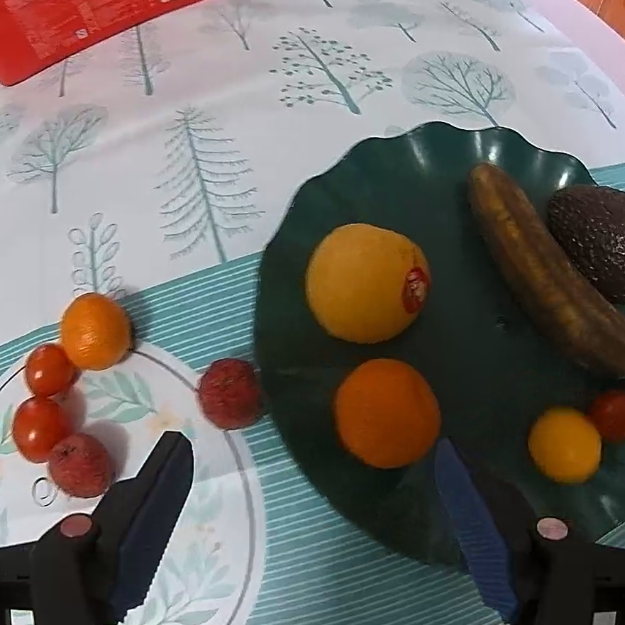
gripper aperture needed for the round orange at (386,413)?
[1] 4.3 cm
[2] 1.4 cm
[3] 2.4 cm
1
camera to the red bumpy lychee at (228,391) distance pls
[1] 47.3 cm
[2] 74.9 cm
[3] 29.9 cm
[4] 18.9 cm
4
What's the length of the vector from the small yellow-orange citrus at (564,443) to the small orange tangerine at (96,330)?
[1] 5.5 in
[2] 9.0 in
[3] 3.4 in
2
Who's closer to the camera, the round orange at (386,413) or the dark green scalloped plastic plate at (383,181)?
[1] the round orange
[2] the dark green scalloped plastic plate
1
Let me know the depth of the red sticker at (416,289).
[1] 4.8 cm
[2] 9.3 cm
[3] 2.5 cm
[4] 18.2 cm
4
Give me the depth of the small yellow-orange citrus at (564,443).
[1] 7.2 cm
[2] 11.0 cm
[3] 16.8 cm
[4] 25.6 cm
3
